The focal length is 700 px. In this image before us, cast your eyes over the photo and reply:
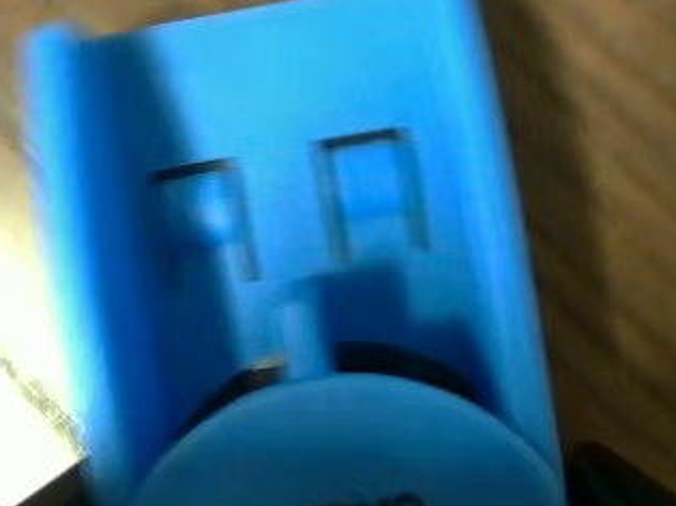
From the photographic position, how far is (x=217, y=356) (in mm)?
91

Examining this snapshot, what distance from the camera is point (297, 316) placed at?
0.266ft

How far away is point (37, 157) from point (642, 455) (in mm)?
99

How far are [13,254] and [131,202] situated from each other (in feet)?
0.08

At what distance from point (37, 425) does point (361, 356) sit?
0.168 feet

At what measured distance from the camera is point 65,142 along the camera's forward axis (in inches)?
3.22

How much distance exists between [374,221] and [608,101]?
39 mm

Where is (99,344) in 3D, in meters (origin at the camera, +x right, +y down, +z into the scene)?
(-0.027, 0.010, 0.079)

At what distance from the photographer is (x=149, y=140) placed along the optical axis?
0.09 metres

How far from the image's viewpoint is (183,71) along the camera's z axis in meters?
0.09

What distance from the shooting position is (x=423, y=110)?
9.0 cm

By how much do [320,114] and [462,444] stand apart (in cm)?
4.4

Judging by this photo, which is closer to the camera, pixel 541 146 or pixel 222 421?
pixel 222 421

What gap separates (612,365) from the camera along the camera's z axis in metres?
0.10

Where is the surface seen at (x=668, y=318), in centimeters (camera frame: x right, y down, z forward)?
(4.8, 1.0, 10.1)

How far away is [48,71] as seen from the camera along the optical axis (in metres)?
0.08

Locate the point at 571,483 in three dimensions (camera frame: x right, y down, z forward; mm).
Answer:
(30, 30, 89)

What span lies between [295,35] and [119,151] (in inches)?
1.06

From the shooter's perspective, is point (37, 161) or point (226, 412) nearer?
point (226, 412)

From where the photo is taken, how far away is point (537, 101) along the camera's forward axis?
0.10m
